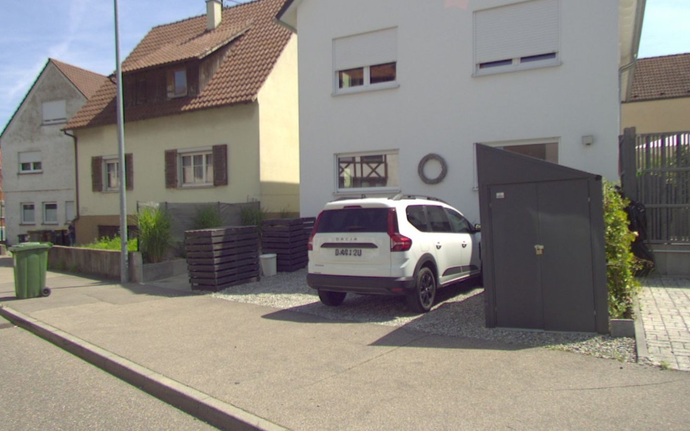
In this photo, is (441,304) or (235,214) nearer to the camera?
(441,304)

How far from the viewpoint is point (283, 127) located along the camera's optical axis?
708 inches

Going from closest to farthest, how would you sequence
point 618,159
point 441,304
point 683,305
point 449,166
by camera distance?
point 683,305 < point 441,304 < point 618,159 < point 449,166

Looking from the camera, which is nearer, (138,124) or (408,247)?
(408,247)

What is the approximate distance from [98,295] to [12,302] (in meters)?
1.51

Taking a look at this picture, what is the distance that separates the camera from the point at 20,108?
30.9 m

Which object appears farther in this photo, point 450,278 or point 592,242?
point 450,278

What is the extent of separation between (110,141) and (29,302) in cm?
1168

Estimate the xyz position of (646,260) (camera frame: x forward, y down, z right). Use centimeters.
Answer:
(589, 47, 326)

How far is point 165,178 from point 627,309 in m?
16.0

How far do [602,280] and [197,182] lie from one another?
15.2 m

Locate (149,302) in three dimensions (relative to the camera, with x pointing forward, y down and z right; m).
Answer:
(9.12, 1.49, -3.47)

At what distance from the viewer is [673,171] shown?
29.0ft

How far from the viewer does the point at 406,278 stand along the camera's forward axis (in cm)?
694

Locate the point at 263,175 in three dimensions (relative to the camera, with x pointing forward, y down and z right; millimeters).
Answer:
(16895, -1248, -2648)

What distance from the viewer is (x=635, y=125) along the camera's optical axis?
909cm

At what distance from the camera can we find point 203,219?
1401cm

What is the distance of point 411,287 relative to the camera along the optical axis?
23.0 feet

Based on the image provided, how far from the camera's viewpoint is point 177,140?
1832 centimetres

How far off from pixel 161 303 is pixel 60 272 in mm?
8133

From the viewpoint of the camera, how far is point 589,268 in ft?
18.4

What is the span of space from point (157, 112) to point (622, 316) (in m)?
16.7

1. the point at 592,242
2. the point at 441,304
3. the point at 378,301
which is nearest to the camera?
the point at 592,242
